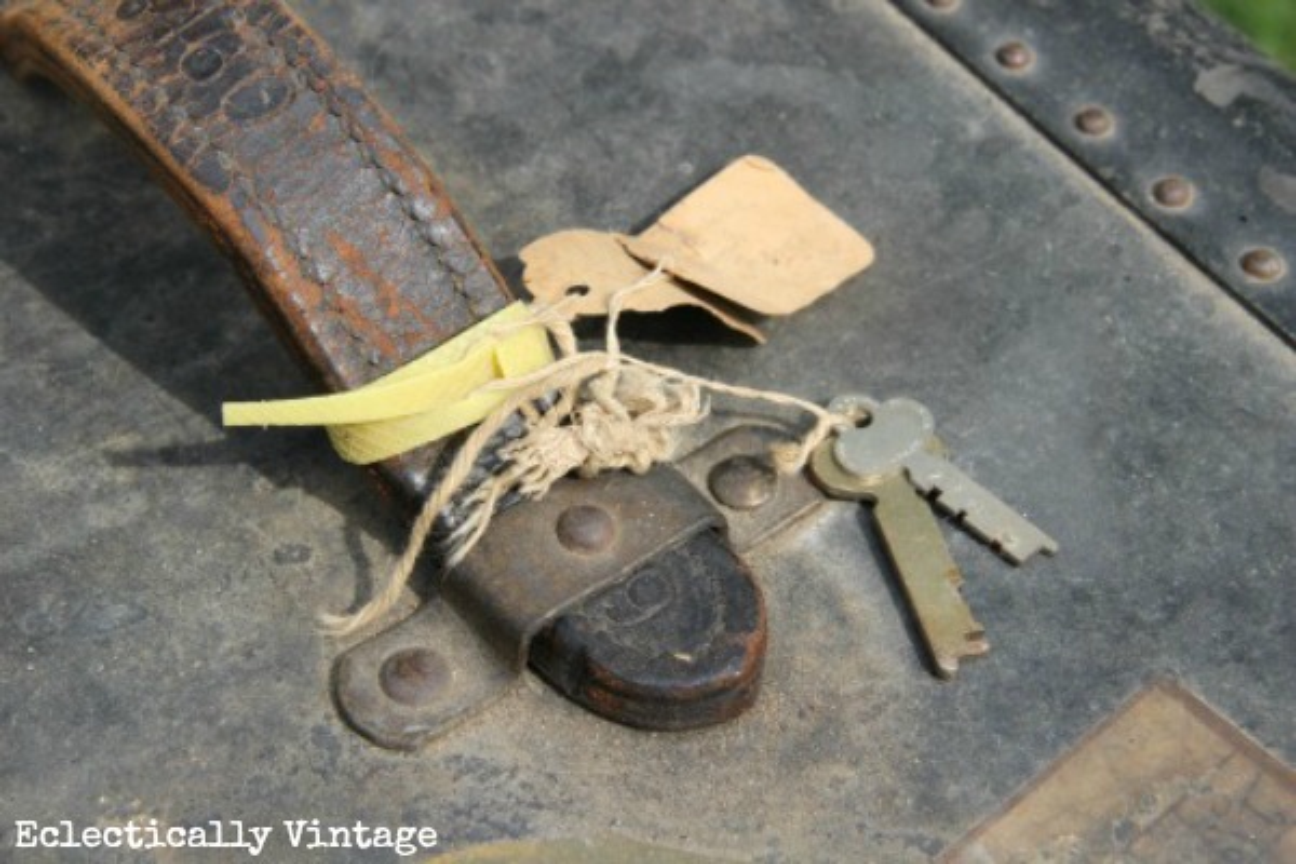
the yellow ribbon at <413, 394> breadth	1.2cm
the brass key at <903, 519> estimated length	4.5cm
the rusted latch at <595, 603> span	7.5cm
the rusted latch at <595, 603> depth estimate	41.2cm
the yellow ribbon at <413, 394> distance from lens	40.6cm
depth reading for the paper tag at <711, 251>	46.1cm
